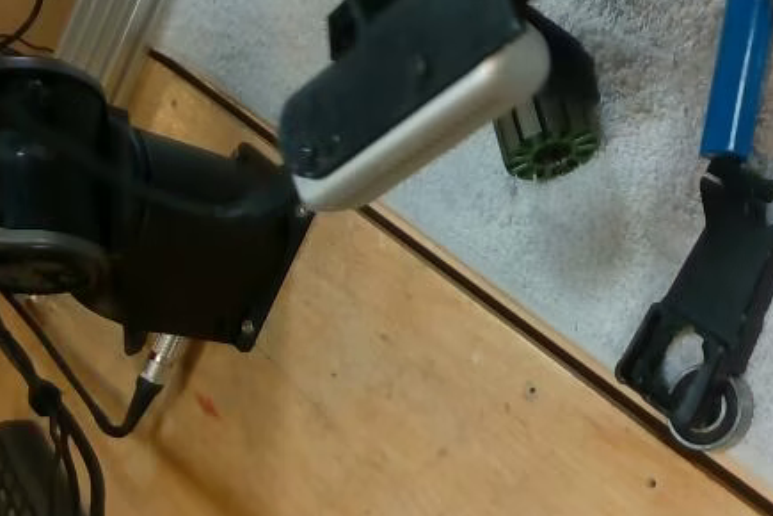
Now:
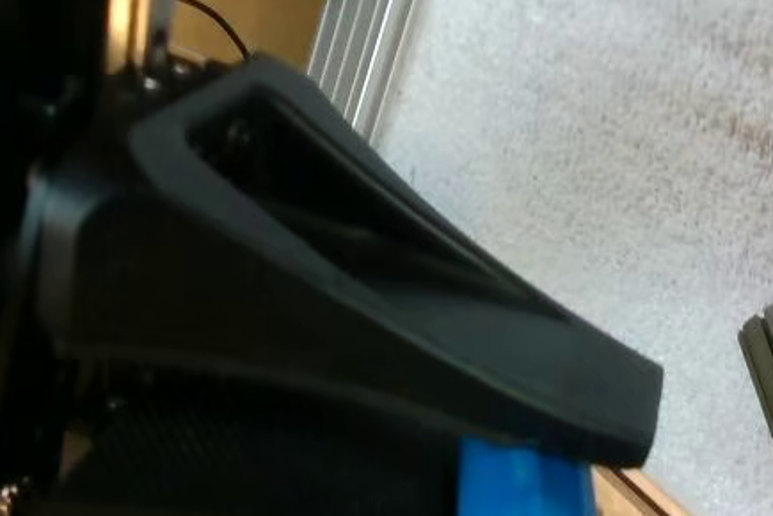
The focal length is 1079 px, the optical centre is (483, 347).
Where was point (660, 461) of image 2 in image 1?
[418, 206]
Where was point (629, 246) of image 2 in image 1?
hidden
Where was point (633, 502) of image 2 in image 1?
[395, 241]
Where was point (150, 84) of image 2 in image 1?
out of view
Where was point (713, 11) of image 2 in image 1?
out of view
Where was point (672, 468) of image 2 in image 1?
[427, 210]
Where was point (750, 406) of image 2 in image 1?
[489, 154]
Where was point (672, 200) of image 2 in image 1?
hidden
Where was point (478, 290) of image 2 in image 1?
out of view
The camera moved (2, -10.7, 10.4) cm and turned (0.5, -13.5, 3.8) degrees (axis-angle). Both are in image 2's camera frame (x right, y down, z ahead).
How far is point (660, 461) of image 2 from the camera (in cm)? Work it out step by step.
Same point in image 1: (418, 206)
Lens distortion: small
With the camera's turn undone = (418, 206) rotated by (-0.5, 13.5, -3.8) degrees = (665, 210)
Disparity in y = 210 - 461 = -251 px
Pixels from centre = 210 - 347 = -137 px
Depth = (focal length · move down - pixels from centre · move ahead) / disparity = (1079 · (-10.7) - (-137) · 10.4) / (-251) = (-11545.3 - (-1424.8)) / (-251) = -10120.5 / (-251) = 40.3 cm
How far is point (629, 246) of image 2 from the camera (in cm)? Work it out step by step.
Same point in image 1: hidden, so can't triangulate
Depth by eye ≈ 42.9 cm
